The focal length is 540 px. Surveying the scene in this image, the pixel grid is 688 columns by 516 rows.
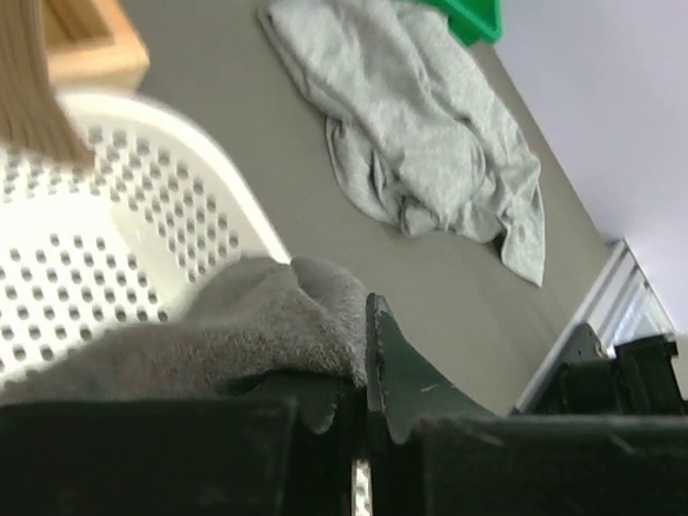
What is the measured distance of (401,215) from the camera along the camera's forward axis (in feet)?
1.560

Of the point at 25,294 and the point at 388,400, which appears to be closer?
the point at 388,400

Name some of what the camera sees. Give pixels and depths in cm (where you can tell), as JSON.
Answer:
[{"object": "basket", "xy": [117, 204], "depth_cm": 32.1}, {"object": "grey sock", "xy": [241, 322]}]

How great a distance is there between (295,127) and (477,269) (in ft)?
0.762

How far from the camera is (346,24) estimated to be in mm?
483

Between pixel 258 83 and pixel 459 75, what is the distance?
0.207m

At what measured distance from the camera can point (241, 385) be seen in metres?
0.093

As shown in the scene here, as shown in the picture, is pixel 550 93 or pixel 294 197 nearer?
pixel 294 197

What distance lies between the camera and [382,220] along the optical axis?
478 millimetres

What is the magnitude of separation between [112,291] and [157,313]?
30 mm

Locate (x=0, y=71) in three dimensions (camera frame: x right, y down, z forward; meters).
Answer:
(-0.127, -0.069, 0.198)

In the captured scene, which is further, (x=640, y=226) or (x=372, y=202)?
(x=640, y=226)

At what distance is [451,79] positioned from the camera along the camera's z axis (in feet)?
1.696

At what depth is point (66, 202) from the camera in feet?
1.014

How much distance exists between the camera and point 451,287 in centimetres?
50.9

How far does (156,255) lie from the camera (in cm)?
33.2

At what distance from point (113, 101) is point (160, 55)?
0.148 meters

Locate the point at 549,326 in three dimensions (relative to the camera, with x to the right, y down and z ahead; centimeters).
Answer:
(22.8, 7.5, 59.2)
